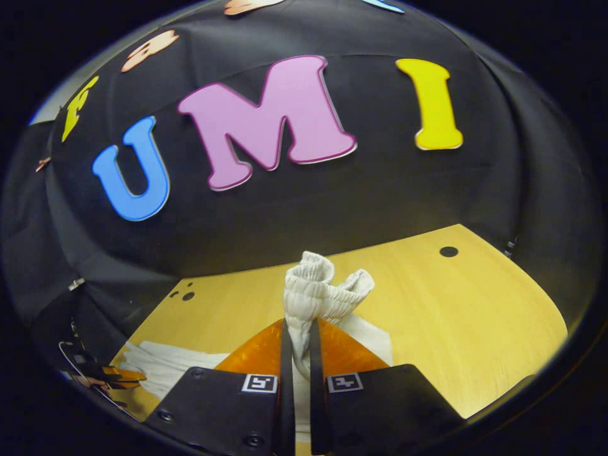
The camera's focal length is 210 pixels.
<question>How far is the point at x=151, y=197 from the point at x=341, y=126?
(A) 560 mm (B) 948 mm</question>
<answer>A</answer>
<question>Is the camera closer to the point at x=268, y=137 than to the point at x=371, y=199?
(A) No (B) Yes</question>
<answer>B</answer>
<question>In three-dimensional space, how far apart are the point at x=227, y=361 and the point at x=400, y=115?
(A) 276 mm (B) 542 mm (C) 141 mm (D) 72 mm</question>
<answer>B</answer>
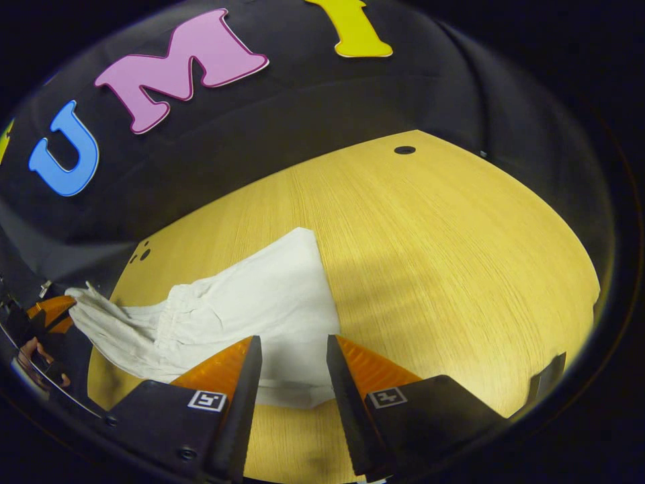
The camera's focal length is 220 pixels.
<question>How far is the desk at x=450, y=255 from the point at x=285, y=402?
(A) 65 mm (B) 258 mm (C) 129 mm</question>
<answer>B</answer>
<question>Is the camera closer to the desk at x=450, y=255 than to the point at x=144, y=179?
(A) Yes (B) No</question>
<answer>A</answer>
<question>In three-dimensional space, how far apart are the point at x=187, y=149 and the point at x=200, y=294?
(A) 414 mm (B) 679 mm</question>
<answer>A</answer>
